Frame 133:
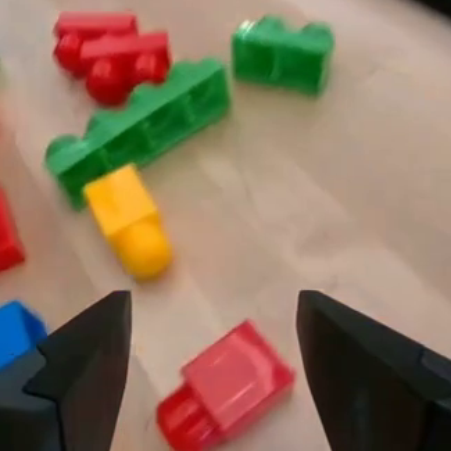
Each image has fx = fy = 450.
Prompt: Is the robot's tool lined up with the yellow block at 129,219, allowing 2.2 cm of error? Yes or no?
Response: no

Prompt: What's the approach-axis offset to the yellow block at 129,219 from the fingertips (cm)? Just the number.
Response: 12.4

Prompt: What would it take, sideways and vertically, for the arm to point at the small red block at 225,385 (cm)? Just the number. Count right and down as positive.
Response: (+1.1, +6.7)

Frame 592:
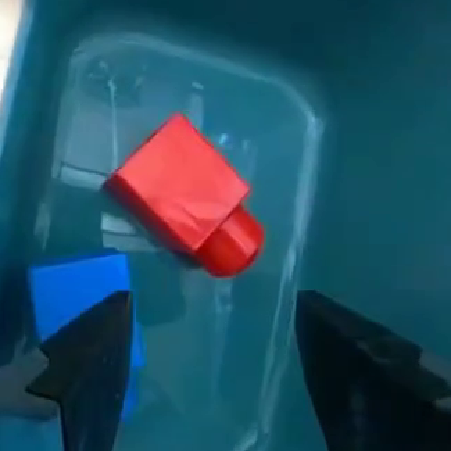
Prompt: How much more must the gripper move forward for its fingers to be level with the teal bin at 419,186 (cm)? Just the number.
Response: 5.3

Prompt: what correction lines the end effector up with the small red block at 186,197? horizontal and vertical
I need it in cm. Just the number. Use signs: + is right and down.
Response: (-0.6, -1.3)

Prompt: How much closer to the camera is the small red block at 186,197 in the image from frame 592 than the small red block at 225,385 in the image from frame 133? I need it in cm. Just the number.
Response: 3.1

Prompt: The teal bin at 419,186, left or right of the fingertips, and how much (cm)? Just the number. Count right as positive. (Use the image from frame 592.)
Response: +7.5

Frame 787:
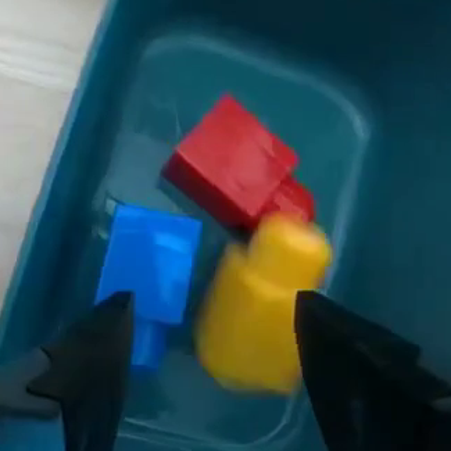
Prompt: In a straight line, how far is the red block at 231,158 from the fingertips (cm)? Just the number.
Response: 7.1

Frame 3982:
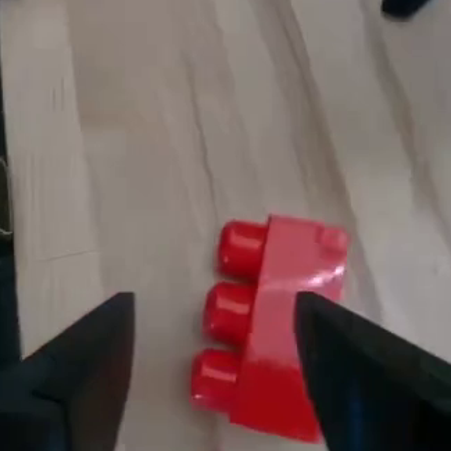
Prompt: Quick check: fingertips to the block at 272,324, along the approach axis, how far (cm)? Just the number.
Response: 7.7

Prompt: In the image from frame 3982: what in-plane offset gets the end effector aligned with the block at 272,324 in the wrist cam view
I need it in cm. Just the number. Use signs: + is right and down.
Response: (+3.5, +5.4)

